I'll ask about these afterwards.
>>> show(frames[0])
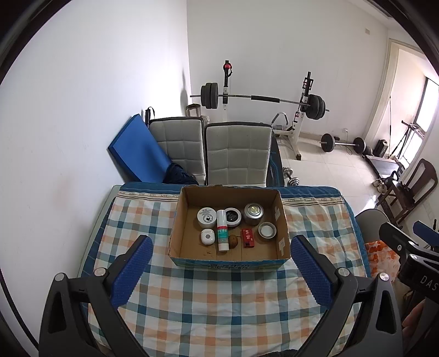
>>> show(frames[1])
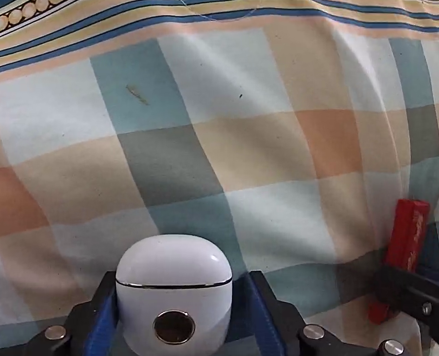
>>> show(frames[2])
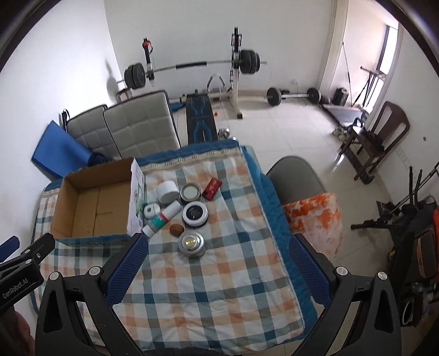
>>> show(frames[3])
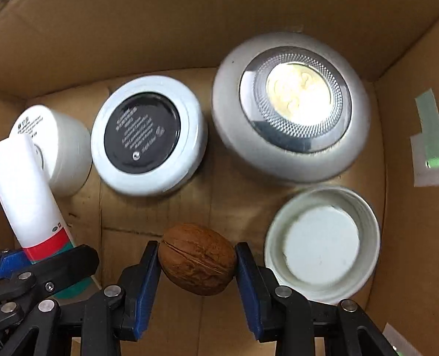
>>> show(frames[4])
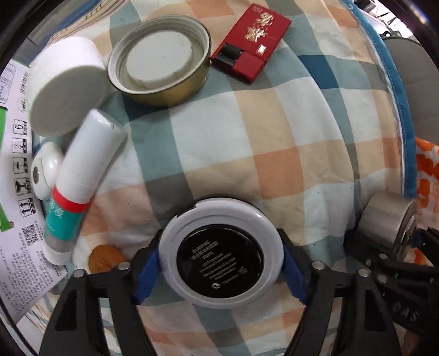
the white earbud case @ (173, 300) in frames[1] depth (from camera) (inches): 3.5
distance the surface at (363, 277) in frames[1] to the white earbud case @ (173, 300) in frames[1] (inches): 3.9
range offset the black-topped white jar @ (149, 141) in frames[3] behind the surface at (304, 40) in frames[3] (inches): 1.4
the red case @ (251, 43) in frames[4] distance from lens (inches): 3.3
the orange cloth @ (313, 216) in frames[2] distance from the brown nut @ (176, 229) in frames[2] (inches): 14.3
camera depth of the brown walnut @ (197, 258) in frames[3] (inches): 3.5
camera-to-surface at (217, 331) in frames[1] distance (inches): 3.6
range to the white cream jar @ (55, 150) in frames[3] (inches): 3.9
